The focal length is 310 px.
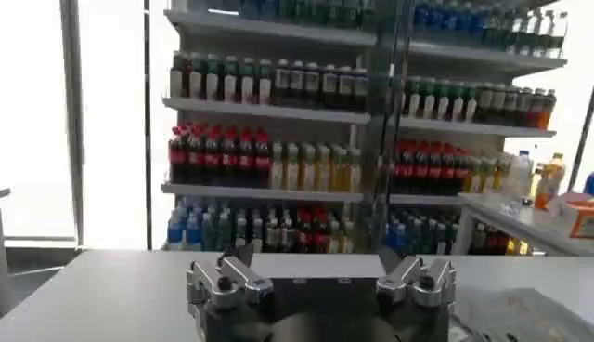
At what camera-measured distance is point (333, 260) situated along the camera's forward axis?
0.612 m

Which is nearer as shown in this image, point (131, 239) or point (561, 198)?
point (561, 198)

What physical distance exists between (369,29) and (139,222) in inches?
69.11

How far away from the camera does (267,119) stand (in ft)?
5.354

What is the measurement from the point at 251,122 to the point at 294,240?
65.2 cm

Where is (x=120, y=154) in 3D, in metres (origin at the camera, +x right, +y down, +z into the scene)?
(-1.088, -0.123, 1.863)

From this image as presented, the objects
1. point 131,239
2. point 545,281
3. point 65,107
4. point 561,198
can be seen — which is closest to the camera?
point 545,281

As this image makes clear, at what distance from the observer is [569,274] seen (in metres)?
0.650

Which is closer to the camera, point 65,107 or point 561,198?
point 561,198

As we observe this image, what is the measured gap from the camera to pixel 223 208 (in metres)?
1.446

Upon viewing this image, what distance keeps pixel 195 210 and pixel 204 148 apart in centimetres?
32.7

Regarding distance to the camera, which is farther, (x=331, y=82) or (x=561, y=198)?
(x=331, y=82)

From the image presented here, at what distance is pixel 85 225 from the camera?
190.7cm

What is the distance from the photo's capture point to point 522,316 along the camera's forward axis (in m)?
0.445

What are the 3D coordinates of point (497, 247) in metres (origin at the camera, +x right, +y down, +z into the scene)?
(1.031, 0.375, 1.567)

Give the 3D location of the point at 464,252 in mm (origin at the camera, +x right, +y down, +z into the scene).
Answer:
(729, 339, 1333)

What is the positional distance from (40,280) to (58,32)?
1423 mm

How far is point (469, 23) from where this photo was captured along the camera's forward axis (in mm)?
1437

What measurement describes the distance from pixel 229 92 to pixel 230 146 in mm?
227

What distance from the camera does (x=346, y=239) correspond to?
145.1 cm

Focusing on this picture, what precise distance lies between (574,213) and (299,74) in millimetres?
1062

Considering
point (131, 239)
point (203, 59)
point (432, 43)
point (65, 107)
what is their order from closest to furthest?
point (203, 59)
point (432, 43)
point (65, 107)
point (131, 239)

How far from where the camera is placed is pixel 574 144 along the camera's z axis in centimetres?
218.5
